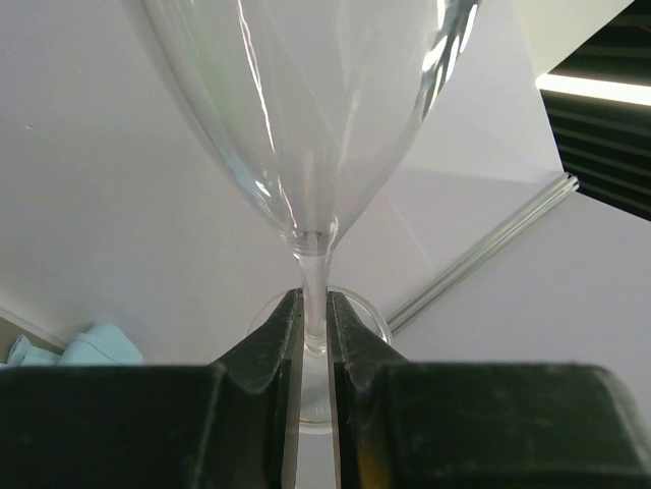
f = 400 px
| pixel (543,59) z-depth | 0.85m |
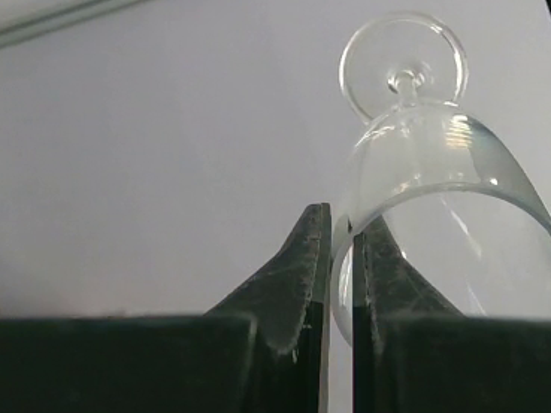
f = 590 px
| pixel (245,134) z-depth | 0.91m |
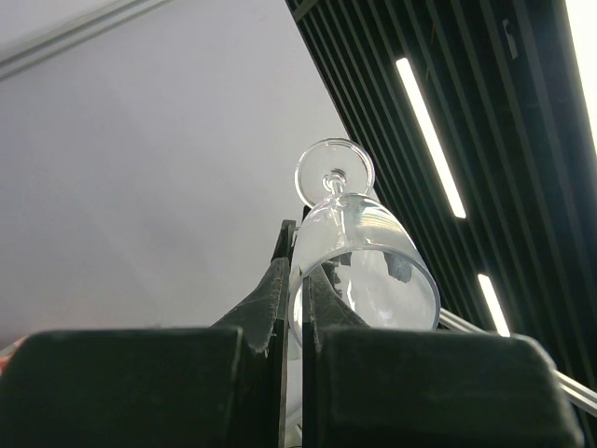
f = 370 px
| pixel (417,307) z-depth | 0.15m |
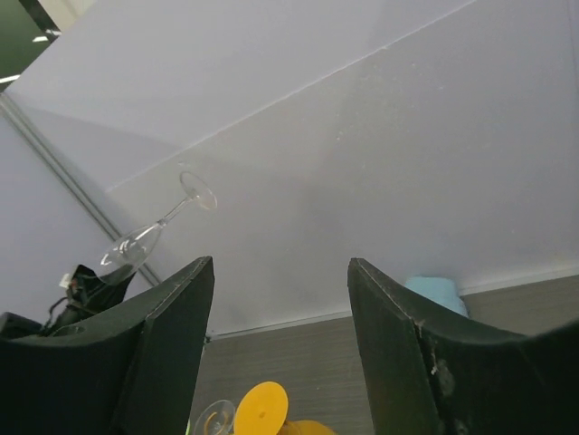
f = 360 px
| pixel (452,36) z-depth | 0.59m |
